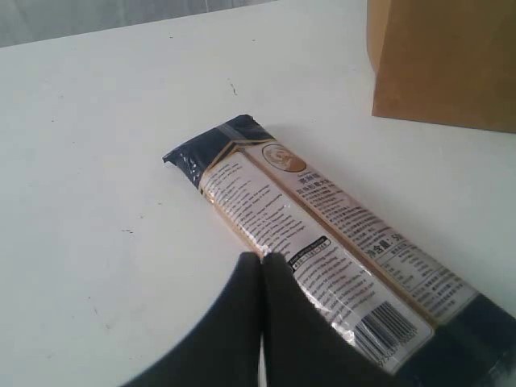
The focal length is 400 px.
Sighting down the gripper, is the noodle packet near <322, 234> within 3 centimeters of that line? True or false? Answer: False.
How far in front of the tool tip does the noodle packet near <322, 234> sit along the tool axis, ignoring sideways offset? I need it in centimetres. Round it. Answer: 13
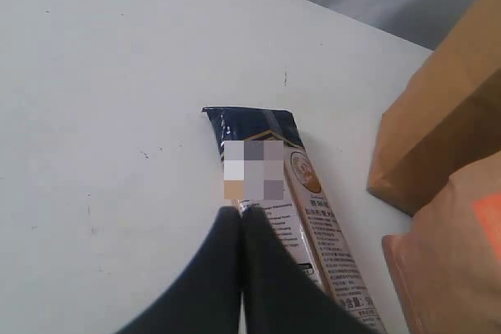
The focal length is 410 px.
How far in front of the tool tip does the pouch near <455, 262> sit along the tool axis, ignoring sideways offset? I need it in centimetres. Round it. Answer: 14
